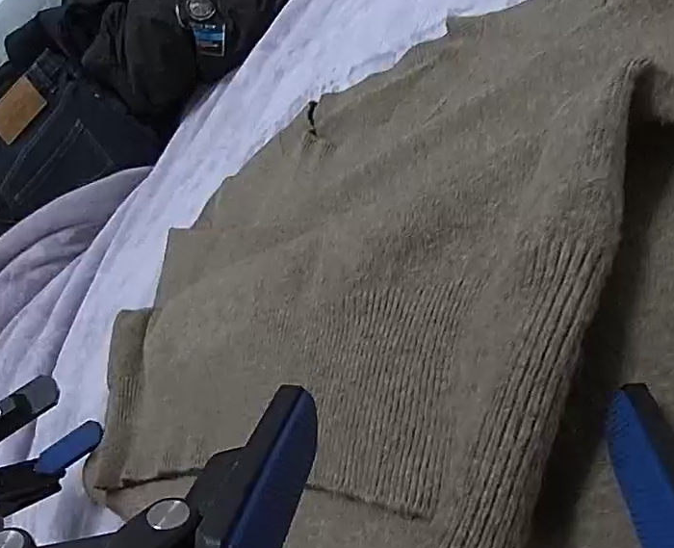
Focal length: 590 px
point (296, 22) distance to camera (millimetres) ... 647
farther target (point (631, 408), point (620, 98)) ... point (620, 98)
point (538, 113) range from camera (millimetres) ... 215
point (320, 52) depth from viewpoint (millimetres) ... 481
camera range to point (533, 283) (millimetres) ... 134
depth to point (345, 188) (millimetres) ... 308
